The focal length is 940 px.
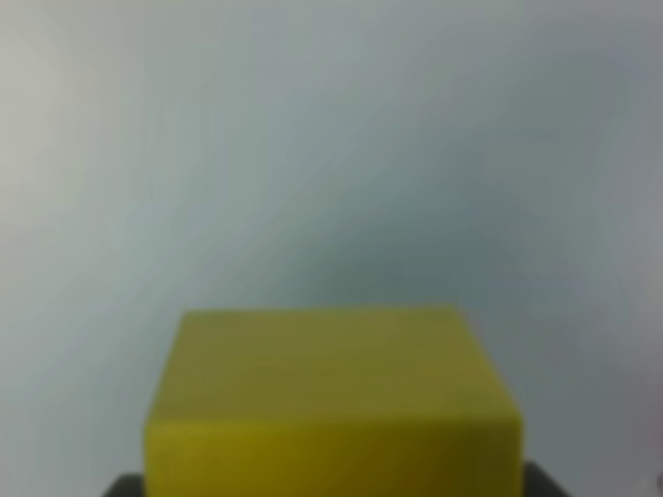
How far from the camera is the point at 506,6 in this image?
0.228 meters

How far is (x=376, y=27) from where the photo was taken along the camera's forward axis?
0.737ft

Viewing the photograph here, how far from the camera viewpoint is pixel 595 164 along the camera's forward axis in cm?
23.6

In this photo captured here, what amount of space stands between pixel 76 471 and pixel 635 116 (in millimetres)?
162

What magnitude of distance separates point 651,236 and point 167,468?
0.171 metres

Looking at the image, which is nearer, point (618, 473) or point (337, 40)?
point (337, 40)

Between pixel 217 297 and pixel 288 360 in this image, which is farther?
pixel 217 297

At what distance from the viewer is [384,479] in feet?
0.345

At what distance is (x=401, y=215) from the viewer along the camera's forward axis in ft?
0.759

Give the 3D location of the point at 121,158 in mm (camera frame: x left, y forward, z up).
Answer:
(49, 220, 21)

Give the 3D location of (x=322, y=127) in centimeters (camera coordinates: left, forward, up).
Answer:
(0.2, 22.6, 2.9)

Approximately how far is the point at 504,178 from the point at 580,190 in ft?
0.064

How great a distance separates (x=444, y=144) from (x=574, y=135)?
1.26 inches

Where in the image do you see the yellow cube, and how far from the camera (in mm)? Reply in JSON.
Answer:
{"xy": [331, 431], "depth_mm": 104}

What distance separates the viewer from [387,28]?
0.738 ft

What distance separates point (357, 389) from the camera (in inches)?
4.47

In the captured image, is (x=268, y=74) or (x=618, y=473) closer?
(x=268, y=74)

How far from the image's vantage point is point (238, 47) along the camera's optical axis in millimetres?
221
